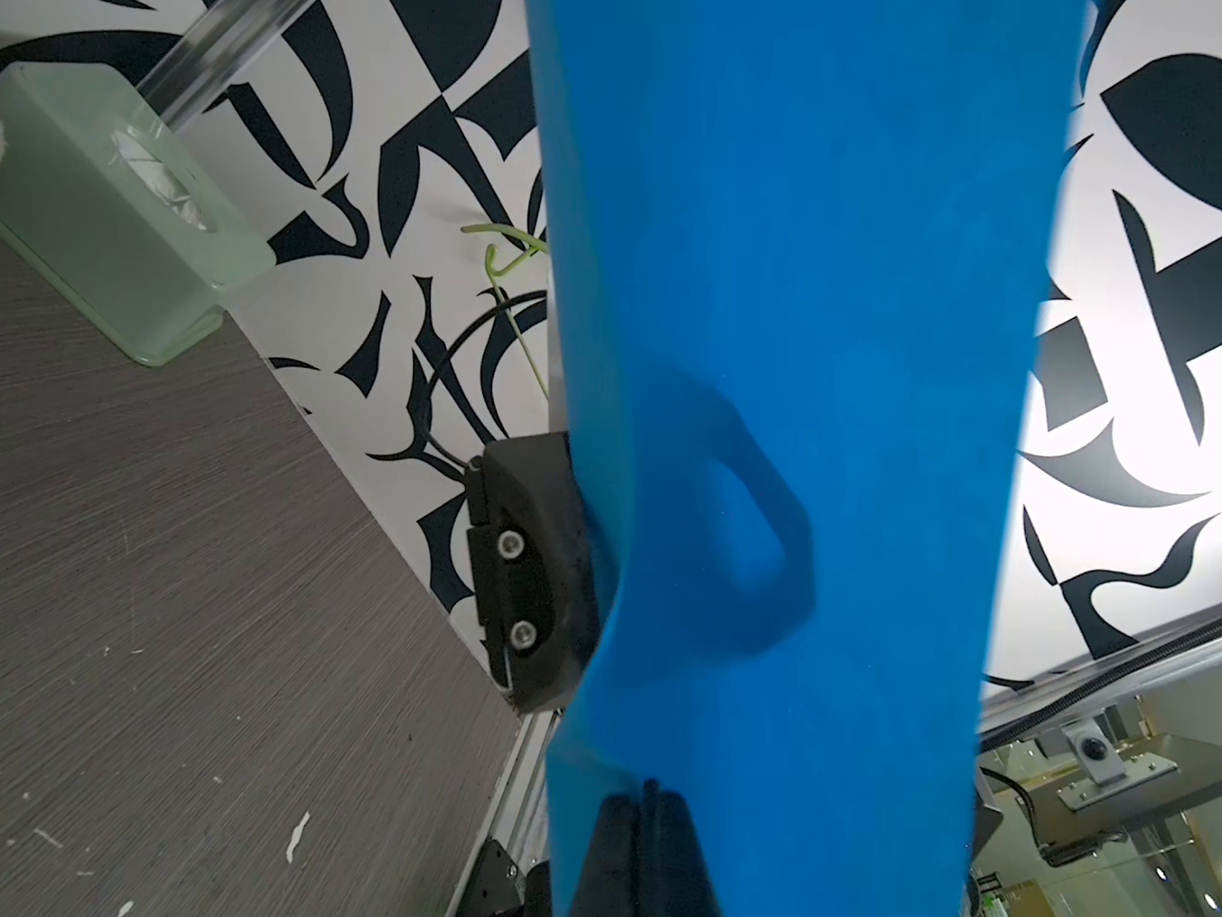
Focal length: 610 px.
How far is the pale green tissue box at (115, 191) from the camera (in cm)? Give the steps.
Real size ≈ 15.4 cm
Edge pixels: (41, 272), (171, 132)
Apparent size = √((171 - 41)² + (272 - 132)²) = 191 px
Distance = focal length × real size / apparent size = 610 × 15.4 / 191 = 49.2 cm
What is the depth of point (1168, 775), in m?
0.610
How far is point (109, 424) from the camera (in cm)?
46.9
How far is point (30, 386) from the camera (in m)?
0.431
